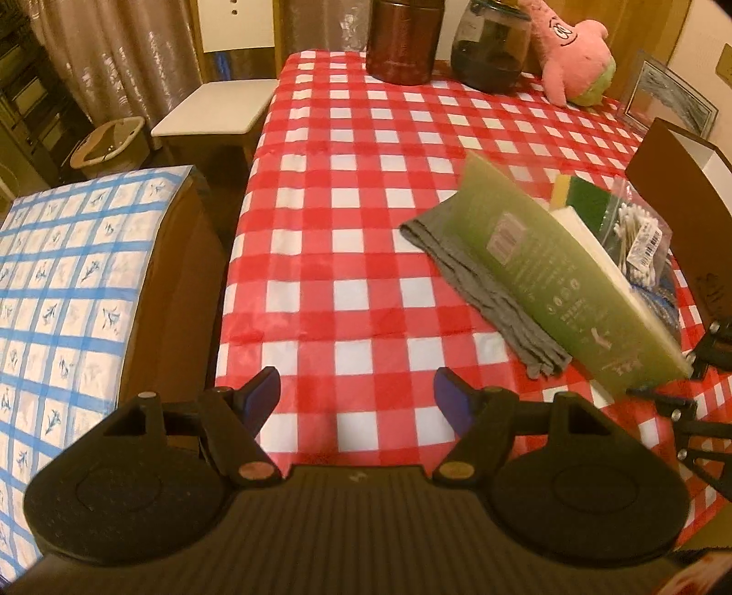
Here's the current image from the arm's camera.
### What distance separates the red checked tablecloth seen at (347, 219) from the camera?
31.4 centimeters

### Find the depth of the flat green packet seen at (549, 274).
21.9 centimeters

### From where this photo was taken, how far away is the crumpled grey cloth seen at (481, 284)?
27.7 centimeters

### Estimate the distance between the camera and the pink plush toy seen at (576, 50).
38.2 centimeters

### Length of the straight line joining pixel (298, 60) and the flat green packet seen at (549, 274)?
54.0 centimeters

